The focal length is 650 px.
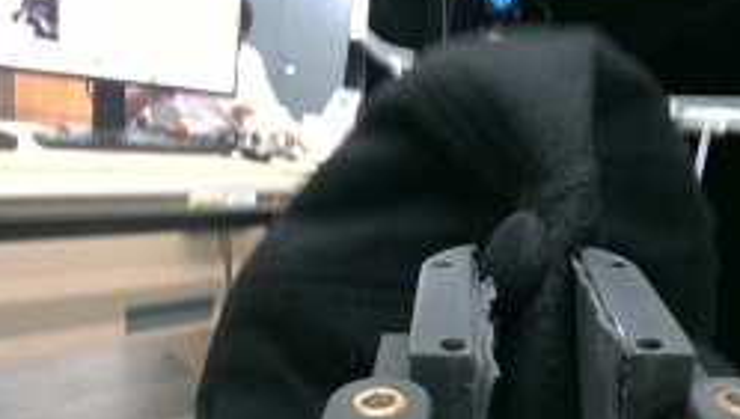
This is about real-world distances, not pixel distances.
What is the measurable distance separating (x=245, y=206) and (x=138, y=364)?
3.011 feet

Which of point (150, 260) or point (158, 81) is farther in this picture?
point (158, 81)

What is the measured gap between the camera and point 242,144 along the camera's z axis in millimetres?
1984

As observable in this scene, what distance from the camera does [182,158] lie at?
174.6 cm

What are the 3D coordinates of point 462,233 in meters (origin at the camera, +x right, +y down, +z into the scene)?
(0.022, 0.006, 0.152)

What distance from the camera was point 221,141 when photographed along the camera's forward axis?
1974 mm

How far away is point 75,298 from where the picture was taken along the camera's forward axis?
154.0cm

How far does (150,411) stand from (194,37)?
105.8 centimetres

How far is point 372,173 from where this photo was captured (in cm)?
16.0

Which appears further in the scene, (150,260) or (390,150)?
(150,260)

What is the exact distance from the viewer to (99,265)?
155.6 centimetres

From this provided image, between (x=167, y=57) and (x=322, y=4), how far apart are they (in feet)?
7.080

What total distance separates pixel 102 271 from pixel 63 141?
0.361 meters

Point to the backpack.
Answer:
(527,188)

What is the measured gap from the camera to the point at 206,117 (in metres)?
2.088

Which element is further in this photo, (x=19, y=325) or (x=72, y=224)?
(x=19, y=325)

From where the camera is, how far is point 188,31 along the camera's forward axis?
6.349 feet

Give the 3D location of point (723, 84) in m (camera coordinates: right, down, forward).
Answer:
(0.640, -0.229, 1.114)
